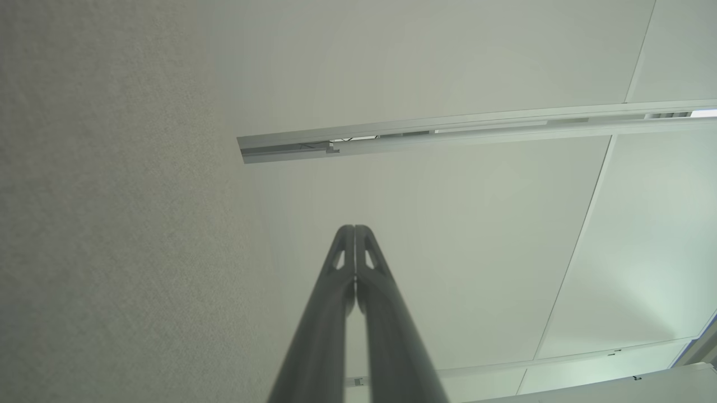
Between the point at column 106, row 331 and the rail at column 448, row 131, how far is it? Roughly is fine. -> 0.72 m
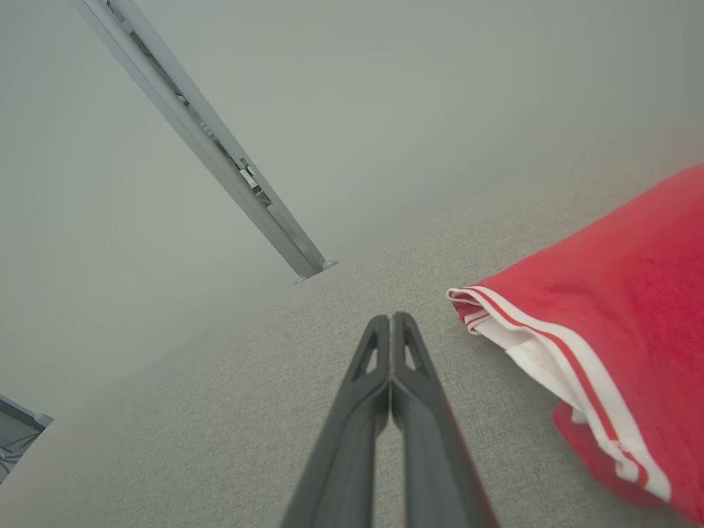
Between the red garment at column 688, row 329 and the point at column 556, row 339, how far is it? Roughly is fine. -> 0.05 m
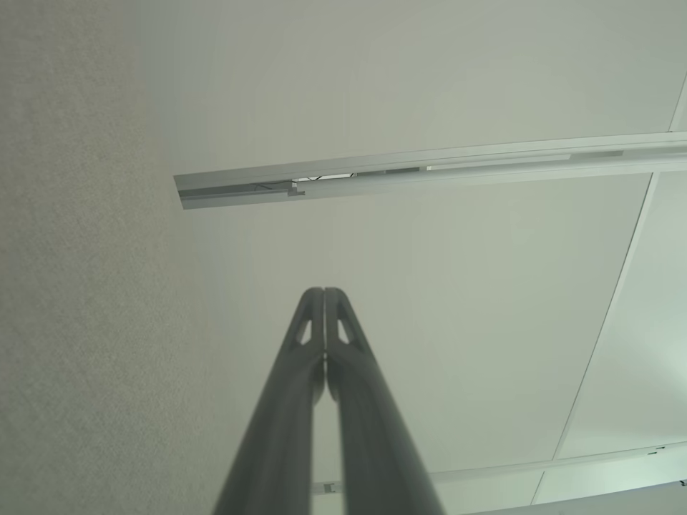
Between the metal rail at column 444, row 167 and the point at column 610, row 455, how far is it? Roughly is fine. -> 1.20 m
